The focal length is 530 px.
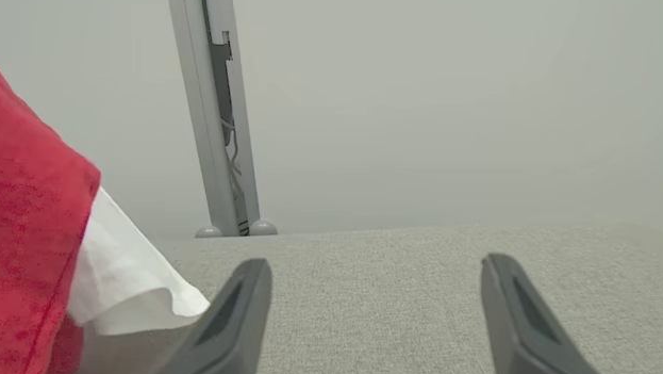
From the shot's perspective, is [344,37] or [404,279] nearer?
[404,279]

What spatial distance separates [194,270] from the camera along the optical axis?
15.57 inches

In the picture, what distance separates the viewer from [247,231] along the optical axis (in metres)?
0.754

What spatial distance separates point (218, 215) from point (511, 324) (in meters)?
0.683

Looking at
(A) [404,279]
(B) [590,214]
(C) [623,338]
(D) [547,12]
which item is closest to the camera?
(C) [623,338]

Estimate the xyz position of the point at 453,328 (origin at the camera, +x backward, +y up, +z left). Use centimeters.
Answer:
(-30.9, -8.6, -7.4)

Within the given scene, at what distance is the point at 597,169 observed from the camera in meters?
0.710

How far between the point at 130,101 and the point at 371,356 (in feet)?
1.697

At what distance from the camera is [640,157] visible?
70.2 centimetres

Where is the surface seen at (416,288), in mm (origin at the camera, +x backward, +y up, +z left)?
(-354, -70, -58)

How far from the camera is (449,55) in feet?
2.173

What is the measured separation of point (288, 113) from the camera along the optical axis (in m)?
0.692

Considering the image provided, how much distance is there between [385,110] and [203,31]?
24.3 cm

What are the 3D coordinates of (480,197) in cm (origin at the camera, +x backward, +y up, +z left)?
(-72.7, -1.5, -20.9)

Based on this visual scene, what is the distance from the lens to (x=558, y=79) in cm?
66.8

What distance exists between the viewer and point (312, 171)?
2.358ft

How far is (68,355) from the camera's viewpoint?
0.285 meters

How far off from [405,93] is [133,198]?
1.271ft

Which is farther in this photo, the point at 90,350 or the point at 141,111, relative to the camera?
the point at 141,111

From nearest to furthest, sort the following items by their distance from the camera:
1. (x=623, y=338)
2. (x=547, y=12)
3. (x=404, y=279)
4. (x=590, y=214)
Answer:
(x=623, y=338) < (x=404, y=279) < (x=547, y=12) < (x=590, y=214)

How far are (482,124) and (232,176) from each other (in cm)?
34.4

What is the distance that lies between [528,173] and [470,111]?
0.123m

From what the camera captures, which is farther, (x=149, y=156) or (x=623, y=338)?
(x=149, y=156)
